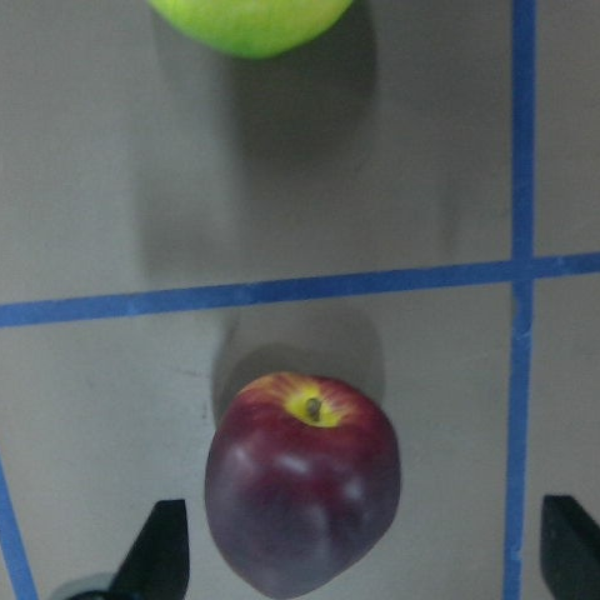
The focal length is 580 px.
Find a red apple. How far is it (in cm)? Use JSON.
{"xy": [303, 486], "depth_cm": 19.2}
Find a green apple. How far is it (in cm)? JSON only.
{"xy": [241, 28], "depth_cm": 17.4}
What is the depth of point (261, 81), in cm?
20.2
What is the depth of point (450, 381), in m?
0.249
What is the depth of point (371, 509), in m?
0.200
